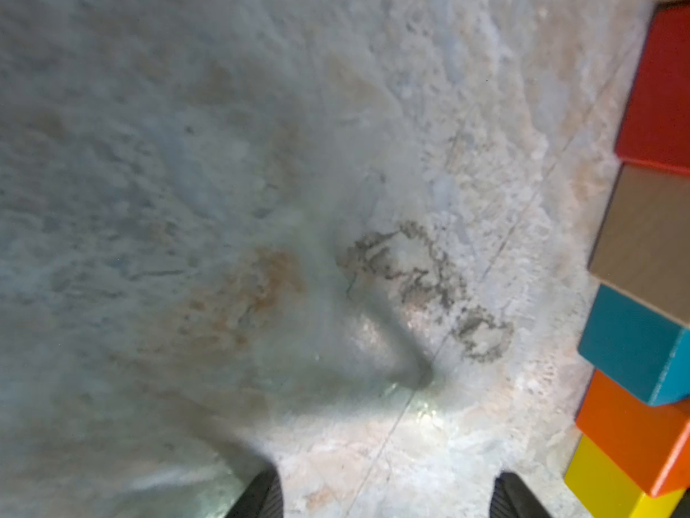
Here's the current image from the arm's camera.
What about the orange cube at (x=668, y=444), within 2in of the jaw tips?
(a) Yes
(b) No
(b) No
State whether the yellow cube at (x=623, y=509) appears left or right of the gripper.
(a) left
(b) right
(b) right
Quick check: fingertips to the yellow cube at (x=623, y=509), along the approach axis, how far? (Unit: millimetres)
14mm
